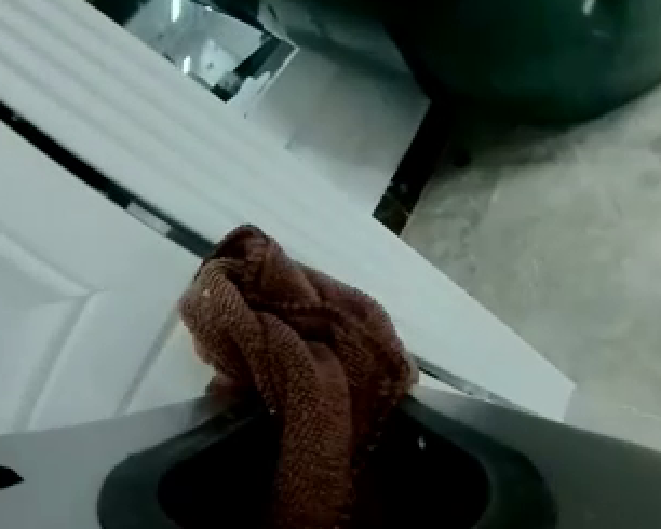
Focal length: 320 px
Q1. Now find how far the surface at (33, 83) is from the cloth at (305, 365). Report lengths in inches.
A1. The distance is about 5.3 in.

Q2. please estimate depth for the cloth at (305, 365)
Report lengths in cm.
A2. Looks like 8.8 cm.

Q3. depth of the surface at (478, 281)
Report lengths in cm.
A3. Approximately 51.6 cm.

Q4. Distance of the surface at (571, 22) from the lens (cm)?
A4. 28.9 cm.

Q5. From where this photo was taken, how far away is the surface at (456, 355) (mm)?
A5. Close to 202 mm.

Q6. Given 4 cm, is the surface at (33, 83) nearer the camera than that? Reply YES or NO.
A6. NO

